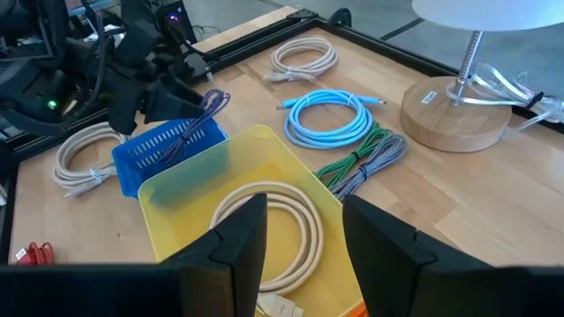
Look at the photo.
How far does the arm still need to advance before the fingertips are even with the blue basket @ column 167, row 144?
35.5 cm
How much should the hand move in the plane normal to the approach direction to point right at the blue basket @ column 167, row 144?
Left by 20.0 cm; down by 9.0 cm
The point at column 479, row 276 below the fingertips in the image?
Yes
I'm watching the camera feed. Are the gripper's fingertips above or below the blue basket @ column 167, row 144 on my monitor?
Below
